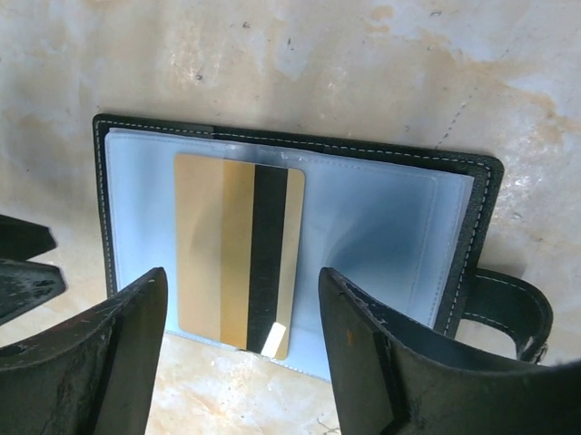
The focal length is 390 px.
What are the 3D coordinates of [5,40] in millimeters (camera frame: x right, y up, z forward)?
(-128, 80, 164)

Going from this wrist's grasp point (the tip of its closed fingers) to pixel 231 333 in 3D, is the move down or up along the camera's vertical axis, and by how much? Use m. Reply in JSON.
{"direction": "down", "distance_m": 0.032}

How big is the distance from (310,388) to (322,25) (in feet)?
0.512

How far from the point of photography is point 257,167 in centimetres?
15.0

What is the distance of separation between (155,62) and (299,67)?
0.058m

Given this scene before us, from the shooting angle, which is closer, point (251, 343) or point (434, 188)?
point (434, 188)

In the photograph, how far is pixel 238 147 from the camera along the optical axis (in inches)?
5.95

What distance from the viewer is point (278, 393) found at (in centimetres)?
19.4

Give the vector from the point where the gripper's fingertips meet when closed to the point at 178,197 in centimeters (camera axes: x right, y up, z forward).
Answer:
(-3.0, 3.0, 1.6)

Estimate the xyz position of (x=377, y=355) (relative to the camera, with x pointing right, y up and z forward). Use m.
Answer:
(0.018, -0.029, 0.082)

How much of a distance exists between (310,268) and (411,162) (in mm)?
56

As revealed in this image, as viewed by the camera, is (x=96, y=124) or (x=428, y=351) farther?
(x=96, y=124)

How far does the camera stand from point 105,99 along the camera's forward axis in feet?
0.531

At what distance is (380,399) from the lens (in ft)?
0.263

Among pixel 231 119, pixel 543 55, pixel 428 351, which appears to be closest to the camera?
pixel 428 351

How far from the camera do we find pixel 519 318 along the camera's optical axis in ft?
0.466

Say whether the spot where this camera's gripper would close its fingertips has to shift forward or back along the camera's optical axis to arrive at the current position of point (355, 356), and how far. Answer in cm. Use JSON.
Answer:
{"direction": "back", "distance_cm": 4.9}

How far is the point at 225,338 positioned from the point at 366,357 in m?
0.105

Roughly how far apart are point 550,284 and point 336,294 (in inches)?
3.16

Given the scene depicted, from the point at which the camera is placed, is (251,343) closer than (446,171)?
No

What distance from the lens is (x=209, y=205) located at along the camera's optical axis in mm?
161

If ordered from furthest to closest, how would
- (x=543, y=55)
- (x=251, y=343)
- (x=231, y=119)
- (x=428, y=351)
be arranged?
1. (x=251, y=343)
2. (x=231, y=119)
3. (x=543, y=55)
4. (x=428, y=351)

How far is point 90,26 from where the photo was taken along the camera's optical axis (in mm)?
153

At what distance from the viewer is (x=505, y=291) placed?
0.472 feet

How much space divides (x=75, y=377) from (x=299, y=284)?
0.106 meters

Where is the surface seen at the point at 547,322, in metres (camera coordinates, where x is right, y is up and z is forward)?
(0.086, -0.035, 0.139)

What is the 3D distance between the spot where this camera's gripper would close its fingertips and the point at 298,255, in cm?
2.5
